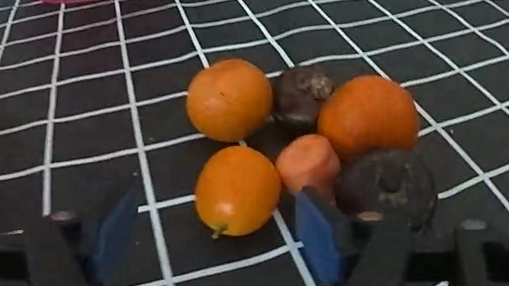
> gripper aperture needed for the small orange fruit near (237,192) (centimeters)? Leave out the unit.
3.3
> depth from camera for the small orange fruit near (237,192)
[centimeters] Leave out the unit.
15.8
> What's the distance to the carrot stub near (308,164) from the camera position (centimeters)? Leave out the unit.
16.8
